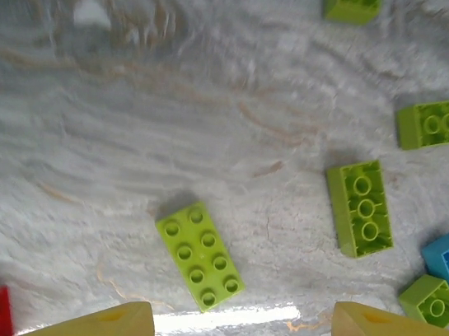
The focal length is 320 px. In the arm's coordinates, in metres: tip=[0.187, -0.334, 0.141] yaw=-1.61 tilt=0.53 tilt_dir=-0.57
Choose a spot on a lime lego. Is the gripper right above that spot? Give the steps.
Lime lego: pixel (201, 255)
Spot straight below the gripper: (192, 256)
Error right in the picture ≈ 0.006 m
Error up in the picture ≈ 0.000 m
Picture right, in the arm's axes = (cos(yaw), sin(yaw)) = (cos(-1.61), sin(-1.61)) = (-0.039, -0.999)
Picture up, in the arm's axes = (-sin(yaw), cos(yaw)) = (0.999, -0.039)
Move = error right · picture right + error up · picture up = 0.006 · (-0.039, -0.999) + 0.000 · (0.999, -0.039) = (0.000, -0.006) m
Target = tip + move = (0.187, -0.334) + (0.000, -0.006) = (0.187, -0.340) m
Distance to move = √(0.000² + (-0.006)²) = 0.006 m
Lined up (within 0.02 m)? 0.006 < 0.02, so yes
